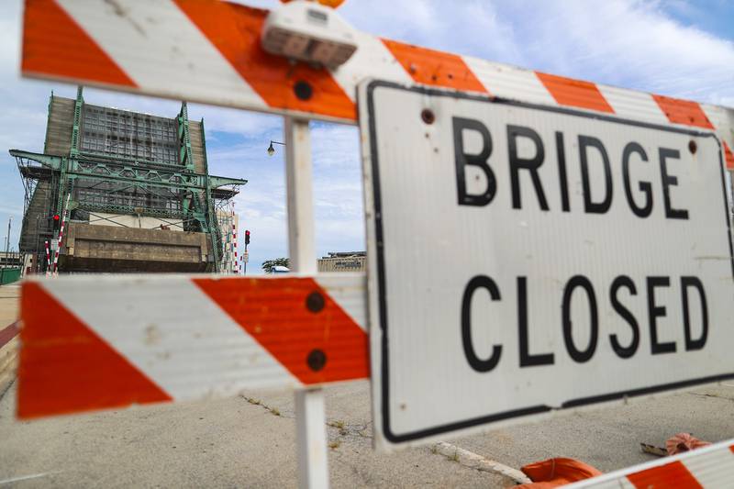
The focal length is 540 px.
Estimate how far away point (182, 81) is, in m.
1.056
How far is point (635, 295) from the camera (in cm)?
139.5
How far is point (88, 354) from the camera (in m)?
0.958
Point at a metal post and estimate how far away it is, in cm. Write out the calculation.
Pixel: (304, 265)
Opposite edges: (295, 119), (312, 488)
Size in pixels = √((312 - 295)² + (488 - 119)²) = 369 px
Actual size ≈ 74.8 cm
Depth = focal length · actual size / size in pixels = 540 · 74.8 / 369 = 109.5 cm
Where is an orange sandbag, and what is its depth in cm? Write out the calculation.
Pixel: (556, 472)
Opposite edges: (515, 486), (600, 472)
Size in pixels = √((600 - 515)² + (486 - 472)²) = 86 px
Actual size ≈ 29.8 cm
Depth = focal length · actual size / size in pixels = 540 · 29.8 / 86 = 187.1 cm
